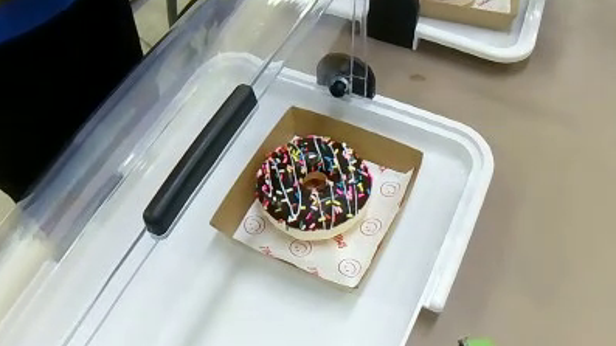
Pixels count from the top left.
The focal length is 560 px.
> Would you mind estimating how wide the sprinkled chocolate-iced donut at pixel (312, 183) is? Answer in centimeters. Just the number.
9.1
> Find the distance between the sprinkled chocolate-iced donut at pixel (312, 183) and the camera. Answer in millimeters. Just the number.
447
